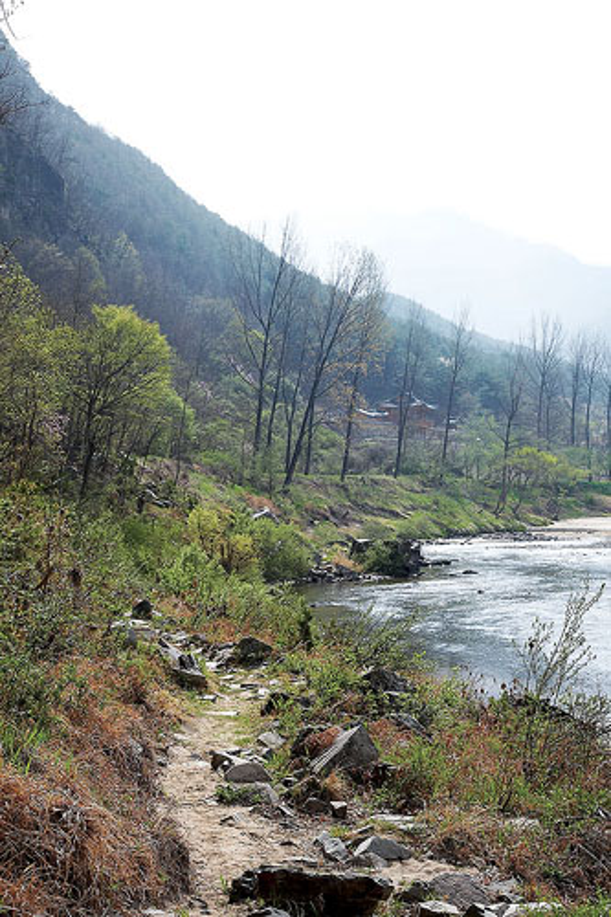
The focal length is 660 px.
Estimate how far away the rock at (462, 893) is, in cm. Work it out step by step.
Opposite edges: (432, 878), (488, 902)
Real size: about 37.8 cm
Size in the image = sqrt((488 - 432)^2 + (902 - 878)^2) = 61 px
Distance = focal length * real size / size in the image = 660 * 37.8 / 61 = 409.0 cm
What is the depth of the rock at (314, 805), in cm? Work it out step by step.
Opposite edges: (301, 807), (328, 807)
Real size: about 22.0 cm
Size in the image = 328 - 301 = 27 px
Distance = focal length * real size / size in the image = 660 * 22.0 / 27 = 537.8 cm
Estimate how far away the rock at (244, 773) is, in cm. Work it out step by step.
Opposite edges: (224, 775), (268, 772)
Real size: about 38.6 cm
Size in the image = sqrt((268 - 224)^2 + (775 - 772)^2) = 44 px
Distance = focal length * real size / size in the image = 660 * 38.6 / 44 = 579.0 cm
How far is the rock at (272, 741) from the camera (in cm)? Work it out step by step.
Opposite edges: (257, 739), (284, 739)
Real size: about 28.3 cm
Size in the image = 284 - 257 = 27 px
Distance = focal length * real size / size in the image = 660 * 28.3 / 27 = 691.8 cm
